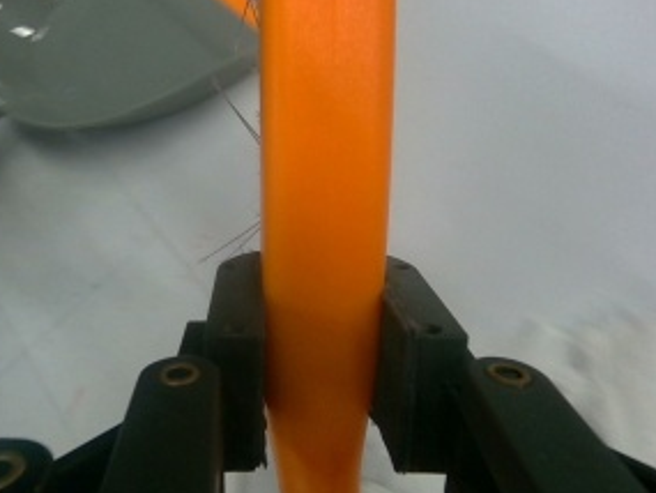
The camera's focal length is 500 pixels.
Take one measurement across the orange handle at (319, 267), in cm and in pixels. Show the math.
Actual span ≈ 2.1 cm
Opposite edges: (263, 267), (383, 267)
Apparent span = 383 - 263 = 120 px
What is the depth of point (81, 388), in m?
0.240
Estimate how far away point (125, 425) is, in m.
0.061
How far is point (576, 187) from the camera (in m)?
0.205
